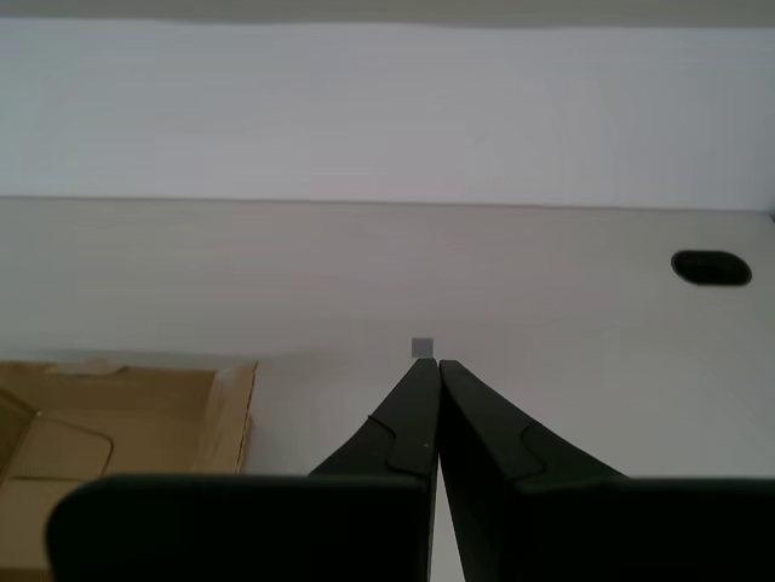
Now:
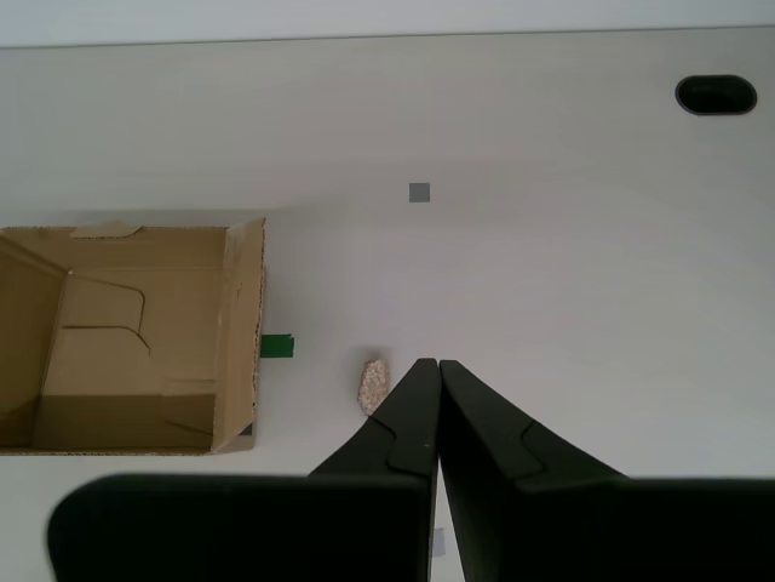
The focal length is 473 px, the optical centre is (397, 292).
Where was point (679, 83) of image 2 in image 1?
[674, 255]
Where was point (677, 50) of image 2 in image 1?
[667, 227]
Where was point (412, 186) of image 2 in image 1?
[414, 341]
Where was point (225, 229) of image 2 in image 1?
[214, 373]
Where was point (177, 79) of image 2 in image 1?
[194, 231]
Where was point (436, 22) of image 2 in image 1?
[442, 194]
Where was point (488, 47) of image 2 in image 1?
[490, 217]
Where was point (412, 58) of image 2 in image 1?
[418, 224]
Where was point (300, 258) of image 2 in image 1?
[292, 412]
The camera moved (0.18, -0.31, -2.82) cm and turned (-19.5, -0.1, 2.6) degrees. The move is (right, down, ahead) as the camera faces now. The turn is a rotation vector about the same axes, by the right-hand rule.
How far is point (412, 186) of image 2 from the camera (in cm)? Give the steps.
Same point in image 1: (414, 341)
Lens distortion: small
Corrected for the turn = (414, 341) rotated by (19.5, 0.1, -2.6) degrees = (414, 177)
Shift in y = 177 − 186 = -9 px, too small to triangulate
Estimated depth ≈ 56.2 cm
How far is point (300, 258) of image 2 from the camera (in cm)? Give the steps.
Same point in image 1: (292, 412)
Lens distortion: small
Corrected for the turn = (292, 412) rotated by (19.5, 0.1, -2.6) degrees = (298, 253)
Shift in y = 253 − 258 = -5 px, too small to triangulate
Estimated depth ≈ 53.9 cm
